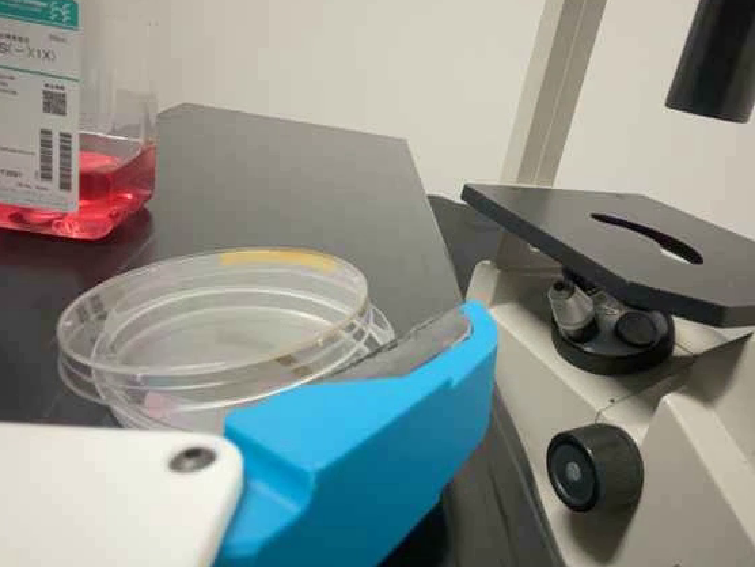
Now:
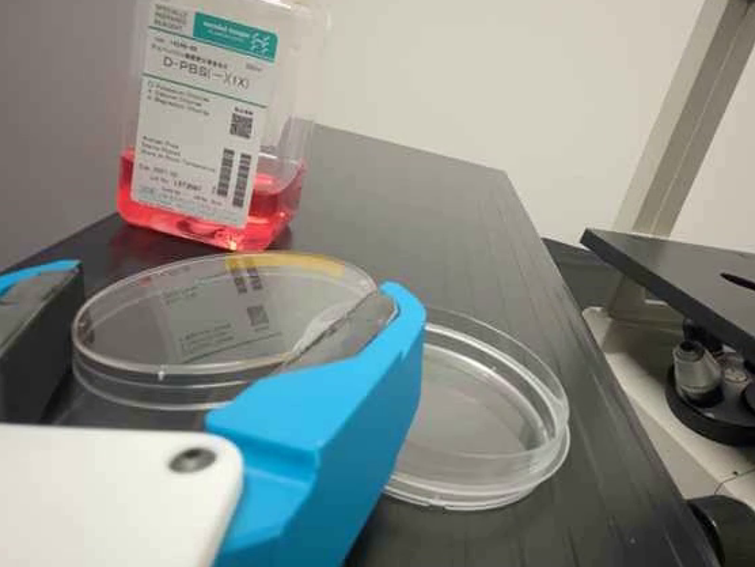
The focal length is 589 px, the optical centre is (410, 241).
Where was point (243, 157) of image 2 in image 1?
[63, 136]
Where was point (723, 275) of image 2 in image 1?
[592, 215]
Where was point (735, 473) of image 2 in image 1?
[612, 401]
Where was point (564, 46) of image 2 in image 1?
[462, 9]
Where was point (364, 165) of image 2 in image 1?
[249, 141]
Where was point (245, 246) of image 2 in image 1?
[84, 233]
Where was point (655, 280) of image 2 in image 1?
[527, 228]
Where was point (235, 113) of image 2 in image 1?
[46, 89]
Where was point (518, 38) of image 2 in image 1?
[415, 3]
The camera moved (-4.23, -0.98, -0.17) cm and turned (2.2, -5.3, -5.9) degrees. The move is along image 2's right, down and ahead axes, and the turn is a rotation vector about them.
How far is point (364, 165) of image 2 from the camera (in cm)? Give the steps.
In image 1: (249, 141)
Lens distortion: small
Corrected for the turn = (249, 141) rotated by (-2.2, 5.3, 5.9) degrees = (317, 153)
Shift in x = 317 - 364 = -47 px
Pixels from centre = 317 - 410 = -93 px
Depth = (focal length · move right - pixels from centre · move ahead) / shift = (589 · (-4.23) - (-93) · (-0.17)) / (-47) = (-2491.47 - 15.81) / (-47) = -2507.28 / (-47) = 53.3 cm
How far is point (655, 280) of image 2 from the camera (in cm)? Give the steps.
In image 1: (527, 228)
Lens distortion: small
Corrected for the turn = (527, 228) rotated by (-2.2, 5.3, 5.9) degrees = (584, 266)
Shift in x = 584 - 655 = -71 px
Pixels from centre = 584 - 410 = 174 px
Depth = (focal length · move right - pixels from centre · move ahead) / shift = (589 · (-4.23) - 174 · (-0.17)) / (-71) = (-2491.47 - (-29.58)) / (-71) = -2461.89 / (-71) = 34.7 cm
